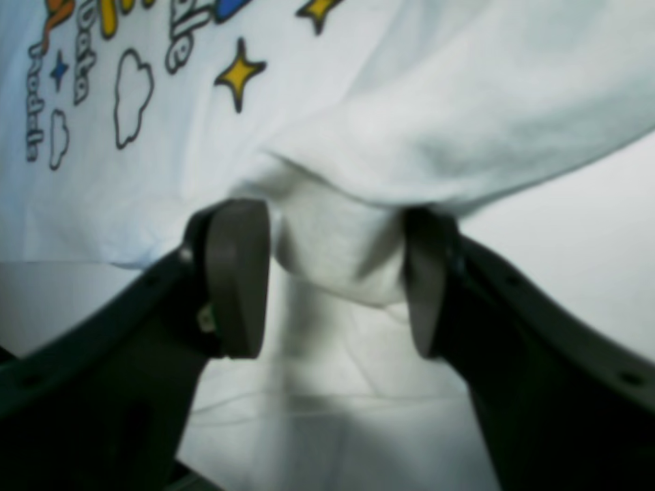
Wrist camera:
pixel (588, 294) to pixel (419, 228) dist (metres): 0.05
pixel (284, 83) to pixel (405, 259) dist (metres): 0.09
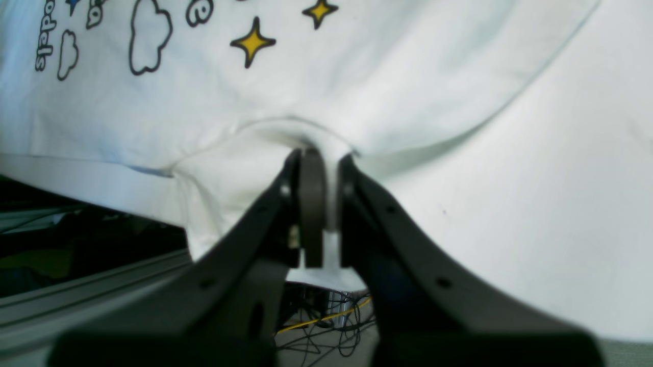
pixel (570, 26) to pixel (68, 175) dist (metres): 0.36
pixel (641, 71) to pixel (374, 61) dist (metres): 0.11
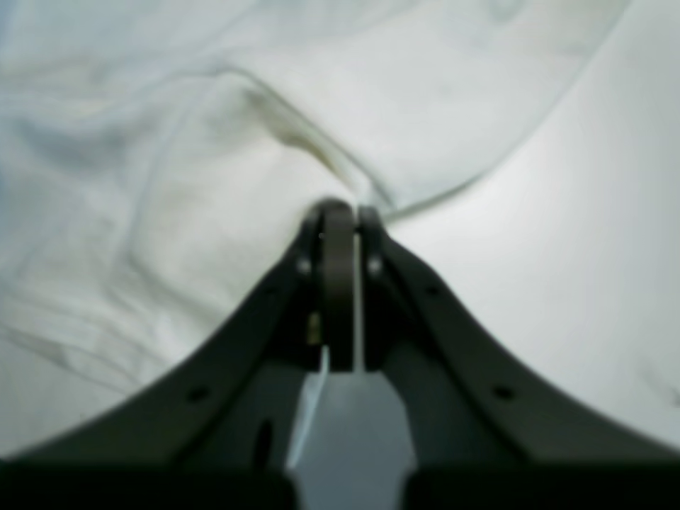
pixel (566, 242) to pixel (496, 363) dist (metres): 0.09
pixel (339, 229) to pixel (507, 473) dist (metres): 0.07
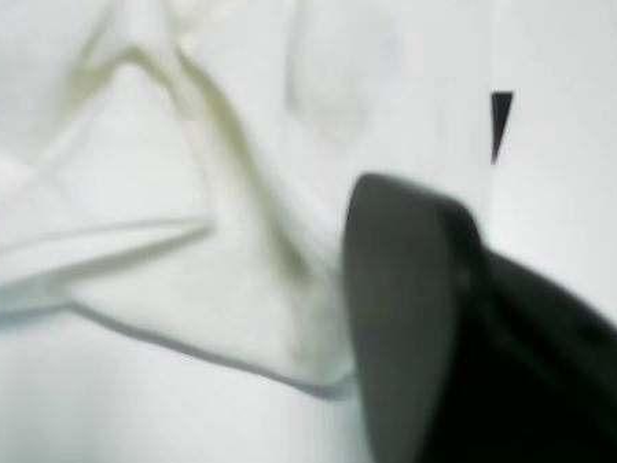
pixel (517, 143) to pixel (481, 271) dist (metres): 0.12
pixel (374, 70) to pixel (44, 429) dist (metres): 0.13
